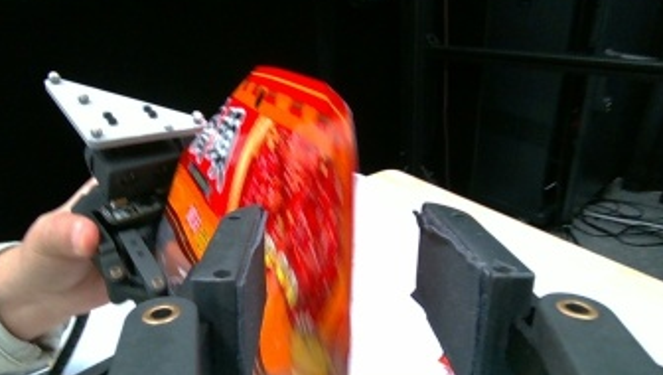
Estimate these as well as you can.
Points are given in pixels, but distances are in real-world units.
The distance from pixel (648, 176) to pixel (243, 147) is 2.33 m.
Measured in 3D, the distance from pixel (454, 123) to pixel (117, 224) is 1.57 m.
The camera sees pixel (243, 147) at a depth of 0.16 m.
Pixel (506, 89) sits 1.62 m from the camera.
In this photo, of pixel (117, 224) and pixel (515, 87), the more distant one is pixel (515, 87).
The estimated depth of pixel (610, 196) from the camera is 2.03 m.
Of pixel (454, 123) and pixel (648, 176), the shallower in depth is pixel (454, 123).
